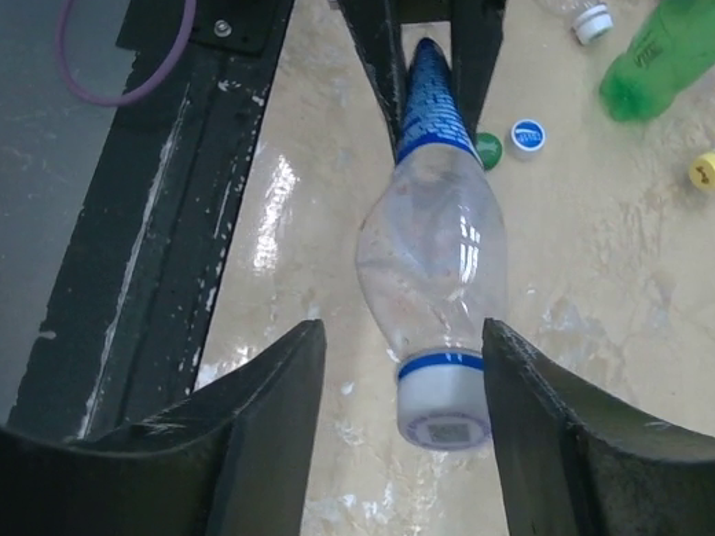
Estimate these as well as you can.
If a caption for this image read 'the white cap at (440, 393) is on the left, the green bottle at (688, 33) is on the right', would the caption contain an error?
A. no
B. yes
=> A. no
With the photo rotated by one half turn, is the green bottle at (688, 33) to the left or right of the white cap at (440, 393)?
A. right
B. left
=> B. left
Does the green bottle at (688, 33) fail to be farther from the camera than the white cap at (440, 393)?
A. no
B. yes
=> A. no
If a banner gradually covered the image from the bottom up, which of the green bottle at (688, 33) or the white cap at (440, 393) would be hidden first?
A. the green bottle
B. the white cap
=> B. the white cap
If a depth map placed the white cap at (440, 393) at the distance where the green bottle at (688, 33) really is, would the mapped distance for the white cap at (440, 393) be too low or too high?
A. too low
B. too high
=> B. too high
